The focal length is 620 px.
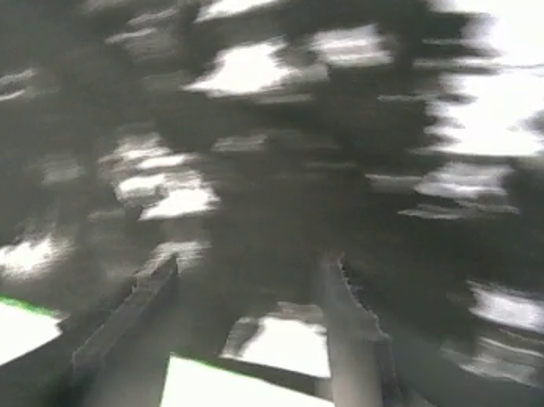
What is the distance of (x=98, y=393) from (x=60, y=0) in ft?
0.633

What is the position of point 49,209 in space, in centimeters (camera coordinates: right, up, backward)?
(-9.5, -0.3, -26.3)

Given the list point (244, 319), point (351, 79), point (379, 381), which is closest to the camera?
point (379, 381)

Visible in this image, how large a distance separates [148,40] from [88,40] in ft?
0.084

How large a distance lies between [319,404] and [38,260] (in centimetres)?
13.8

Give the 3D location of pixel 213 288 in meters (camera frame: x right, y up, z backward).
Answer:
(-0.024, -0.034, -0.249)

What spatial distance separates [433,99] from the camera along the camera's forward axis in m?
0.200

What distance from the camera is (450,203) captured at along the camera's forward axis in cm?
20.9

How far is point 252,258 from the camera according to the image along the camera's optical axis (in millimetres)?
239

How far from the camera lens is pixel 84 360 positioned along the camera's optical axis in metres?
0.084

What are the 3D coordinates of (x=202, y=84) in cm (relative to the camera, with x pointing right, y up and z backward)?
(-2.5, 4.3, -22.4)

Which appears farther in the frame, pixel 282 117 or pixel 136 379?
pixel 282 117

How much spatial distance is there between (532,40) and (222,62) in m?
0.102

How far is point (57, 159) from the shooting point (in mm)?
254

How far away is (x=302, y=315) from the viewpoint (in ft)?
0.788

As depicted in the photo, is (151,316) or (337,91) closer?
(151,316)

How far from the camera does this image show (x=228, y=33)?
0.215 metres

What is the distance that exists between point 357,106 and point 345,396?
0.123 m

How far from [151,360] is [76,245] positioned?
16.6cm

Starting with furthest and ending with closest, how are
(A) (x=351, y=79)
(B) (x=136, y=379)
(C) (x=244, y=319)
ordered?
(C) (x=244, y=319) → (A) (x=351, y=79) → (B) (x=136, y=379)

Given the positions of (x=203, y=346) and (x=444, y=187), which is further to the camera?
(x=203, y=346)

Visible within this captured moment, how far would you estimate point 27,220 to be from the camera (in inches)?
10.58

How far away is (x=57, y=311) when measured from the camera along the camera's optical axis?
280 millimetres
